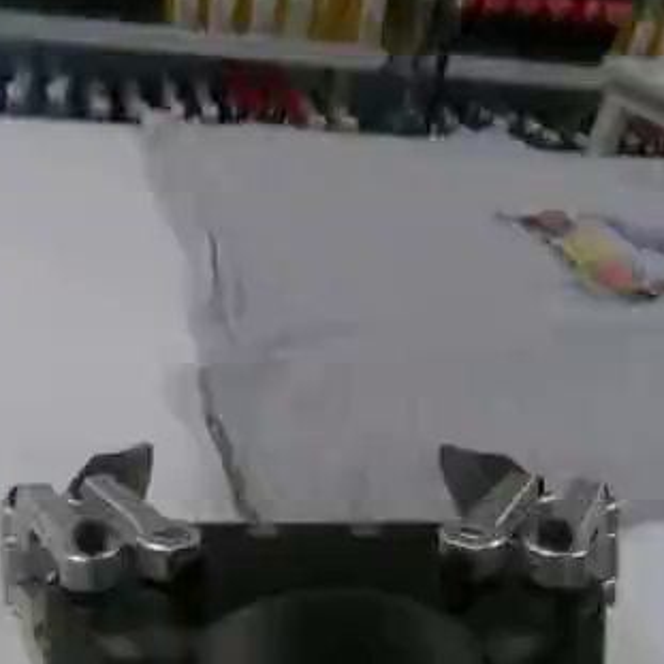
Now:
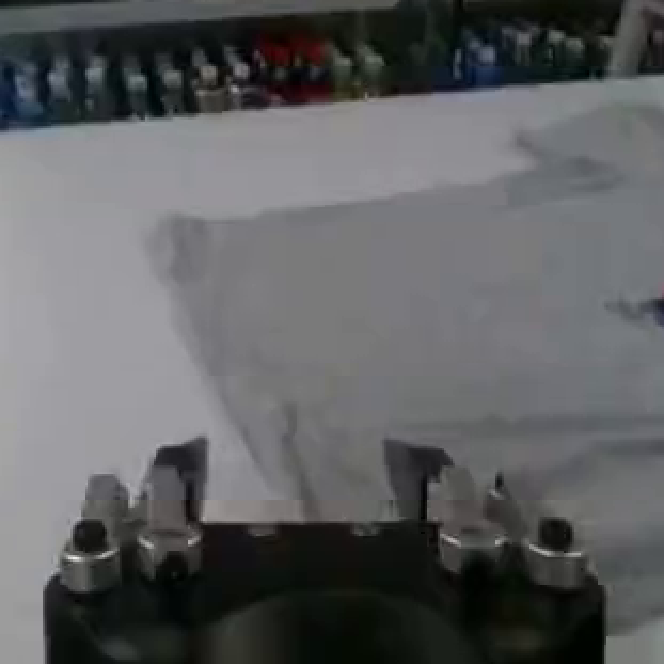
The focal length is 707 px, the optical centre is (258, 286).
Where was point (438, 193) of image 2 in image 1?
[401, 240]
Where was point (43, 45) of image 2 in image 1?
[7, 58]
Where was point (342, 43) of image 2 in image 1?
[318, 100]
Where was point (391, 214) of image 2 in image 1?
[344, 255]
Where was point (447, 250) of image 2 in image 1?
[404, 303]
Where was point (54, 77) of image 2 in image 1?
[13, 89]
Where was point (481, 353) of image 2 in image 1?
[434, 429]
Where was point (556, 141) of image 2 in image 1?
[535, 207]
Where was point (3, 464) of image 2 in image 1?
out of view
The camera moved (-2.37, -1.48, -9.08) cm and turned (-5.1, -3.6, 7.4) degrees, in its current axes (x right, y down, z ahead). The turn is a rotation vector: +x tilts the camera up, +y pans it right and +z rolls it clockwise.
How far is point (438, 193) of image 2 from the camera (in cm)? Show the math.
Match in image 1: (401, 240)
Lens distortion: small
Without the rotation = (401, 240) rotated by (5.1, 3.6, -7.4) degrees = (438, 154)
Disparity in y = 154 − 193 = -39 px
Pixels from centre = 154 − 286 = -132 px
Depth = (focal length × move down − pixels from centre × move ahead) / disparity = (707 × (-1.48) − (-132) × (-9.08)) / (-39) = (-1046.36 − 1198.56) / (-39) = -2244.92 / (-39) = 57.6 cm
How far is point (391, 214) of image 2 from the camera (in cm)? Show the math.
Match in image 1: (344, 255)
Lens distortion: small
Without the rotation = (344, 255) rotated by (5.1, 3.6, -7.4) degrees = (381, 177)
Disparity in y = 177 − 214 = -37 px
Pixels from centre = 177 − 286 = -109 px
Depth = (focal length × move down − pixels from centre × move ahead) / disparity = (707 × (-1.48) − (-109) × (-9.08)) / (-37) = (-1046.36 − 989.72) / (-37) = -2036.08 / (-37) = 55.0 cm
